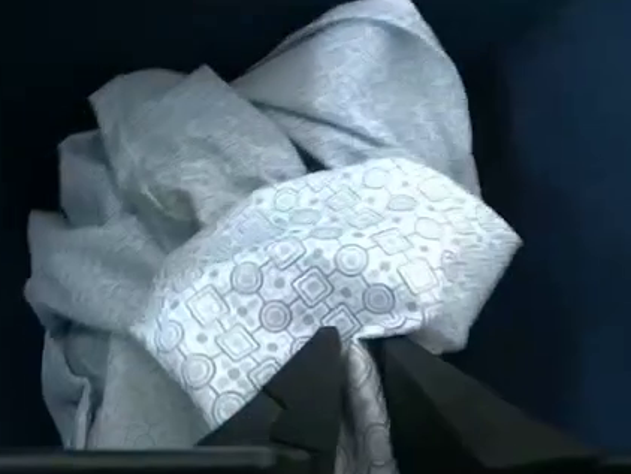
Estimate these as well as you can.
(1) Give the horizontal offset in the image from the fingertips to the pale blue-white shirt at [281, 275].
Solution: Left: 1.8 centimeters
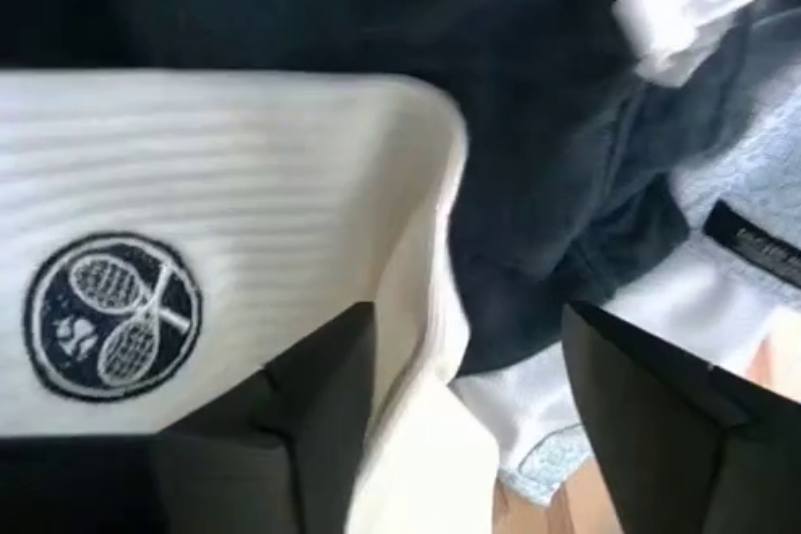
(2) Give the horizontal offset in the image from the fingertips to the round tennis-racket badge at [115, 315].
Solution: Left: 8.0 centimeters
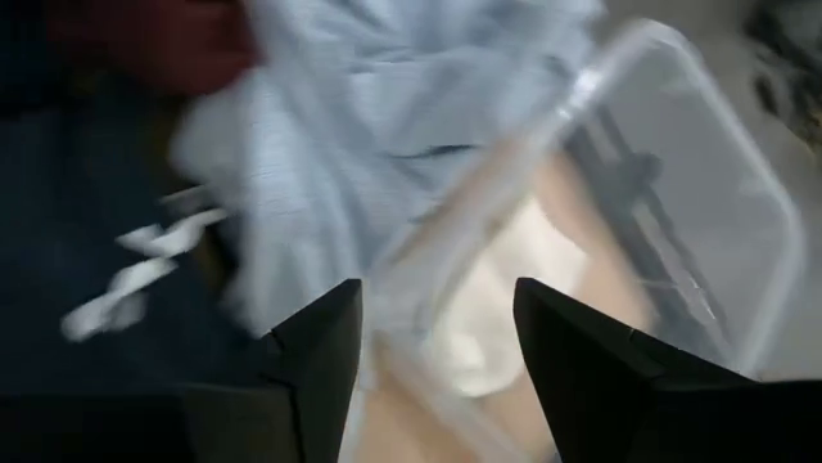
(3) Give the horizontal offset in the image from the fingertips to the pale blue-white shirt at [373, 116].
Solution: Left: 3.2 centimeters
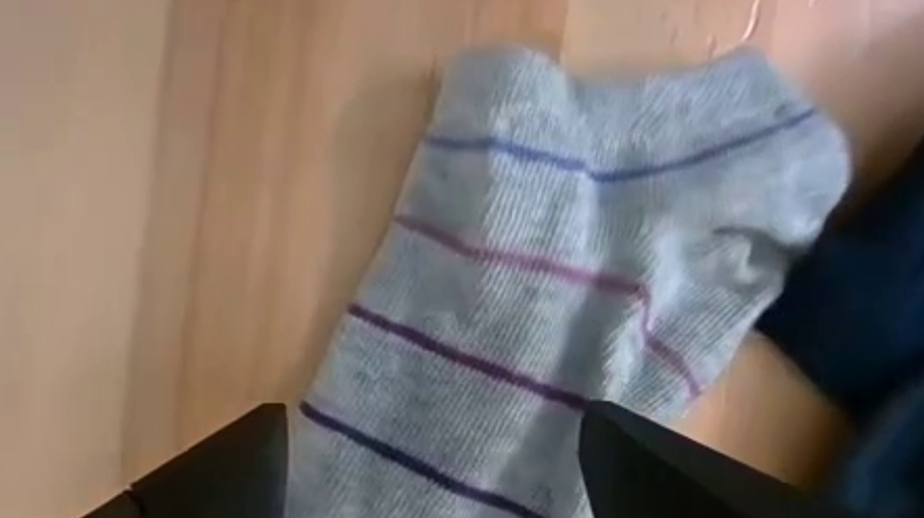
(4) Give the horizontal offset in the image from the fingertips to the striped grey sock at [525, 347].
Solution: Right: 1.3 centimeters
